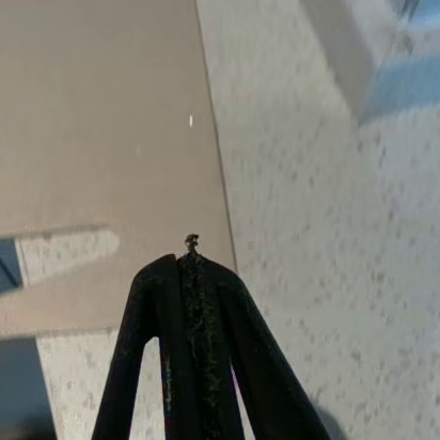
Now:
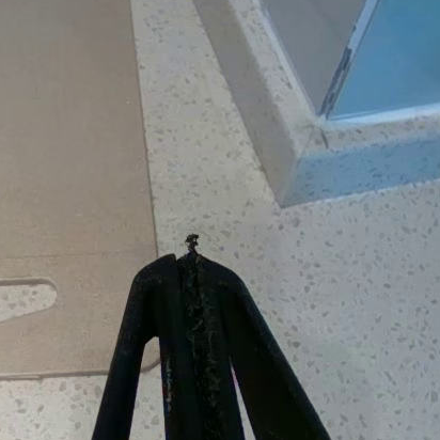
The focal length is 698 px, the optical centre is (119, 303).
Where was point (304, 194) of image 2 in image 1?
[386, 107]
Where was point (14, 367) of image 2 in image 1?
[81, 319]
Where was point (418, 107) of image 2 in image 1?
out of view
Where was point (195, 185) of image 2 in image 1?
[262, 106]
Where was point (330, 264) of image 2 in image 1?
[417, 184]
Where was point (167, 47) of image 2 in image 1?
out of view
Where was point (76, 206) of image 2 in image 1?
[133, 141]
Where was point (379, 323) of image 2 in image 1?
out of view
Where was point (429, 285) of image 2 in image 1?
out of view
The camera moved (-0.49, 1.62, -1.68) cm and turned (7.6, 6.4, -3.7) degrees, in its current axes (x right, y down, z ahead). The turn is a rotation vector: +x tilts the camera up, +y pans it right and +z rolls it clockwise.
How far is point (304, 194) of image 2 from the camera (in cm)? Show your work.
Same point in image 1: (386, 107)
Lens distortion: small
Without the rotation = (386, 107) rotated by (-7.6, -6.4, 3.7) degrees = (303, 223)
Parallax in y = 223 − 194 = 29 px
Pixels from centre = 223 − 303 = -80 px
Depth = (focal length × move down − pixels from centre × move ahead) / parallax = (698 × 1.62 − (-80) × (-1.68)) / 29 = (1130.76 − 134.4) / 29 = 996.36 / 29 = 34.4 cm
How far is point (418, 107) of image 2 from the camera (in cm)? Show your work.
Same point in image 1: out of view, so can't triangulate
Estimated depth ≈ 32.4 cm
